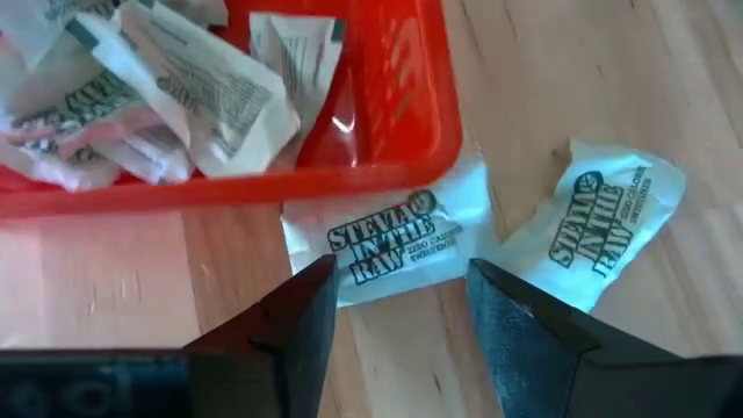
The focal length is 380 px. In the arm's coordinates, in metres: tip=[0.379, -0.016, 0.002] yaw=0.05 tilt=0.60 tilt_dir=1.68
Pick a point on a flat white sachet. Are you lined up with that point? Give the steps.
Flat white sachet: at (389, 233)
Where the gripper would land if lowered vertically: (409, 278)
Error right in the picture ≈ -0.005 m
Error up in the picture ≈ 0.012 m
Picture right, in the arm's axes = (cos(yaw), sin(yaw)) = (cos(0.05), sin(0.05)) = (0.999, 0.050)
Picture up, in the arm's axes = (-sin(yaw), cos(yaw)) = (-0.050, 0.999)
Move = error right · picture right + error up · picture up = -0.005 · (0.999, 0.050) + 0.012 · (-0.050, 0.999) = (-0.006, 0.012) m
Target = tip + move = (0.379, -0.016) + (-0.006, 0.012) = (0.373, -0.004) m
Length of the move = √((-0.006)² + 0.012²) = 0.013 m
Lined up (within 0.02 m)? 0.013 < 0.02, so yes
